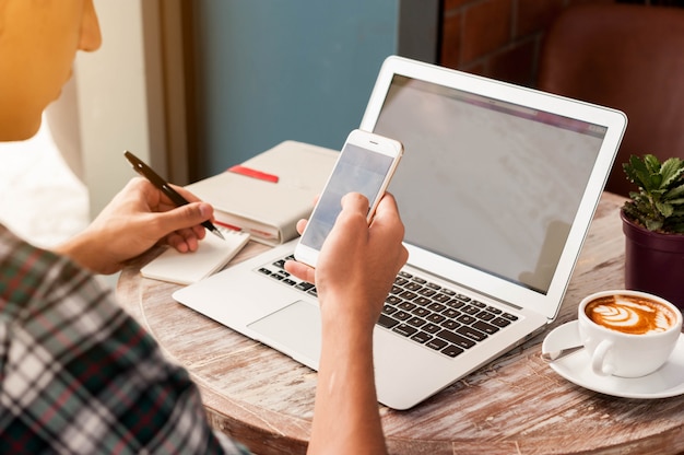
**Estimate how far from the lens the spot at pixel (x=577, y=47) is. Answer in a sentence.**
The depth is 1.90 m.

**What distance separates the laptop @ (x=459, y=230) from the camera? Answer in a sentence.**
It's about 1.40 m away.

**which of the closed notebook @ (x=269, y=190) and the white smartphone @ (x=350, y=177) does the camera see from farther away
Tell me briefly.**
Looks like the closed notebook.

**Give me the range from the camera to the spiral notebook @ (x=197, y=259). Tell me briefly.**
Around 1.45 m.

**how far away is the laptop keyboard @ (x=423, y=312) from the white smartphone @ (x=350, y=177)
Tell me briefly.**
About 0.15 m, straight-line.

**Which one is closer to the lens, the spot at pixel (x=376, y=42) or the spot at pixel (x=444, y=247), in this image? Answer in a sentence.**
The nearer one is the spot at pixel (x=444, y=247).

**Quick check: how far is the laptop @ (x=459, y=230) from the spiral notebook @ (x=197, y=259)? Tell me briefly.**
Somewhere around 0.28 m.

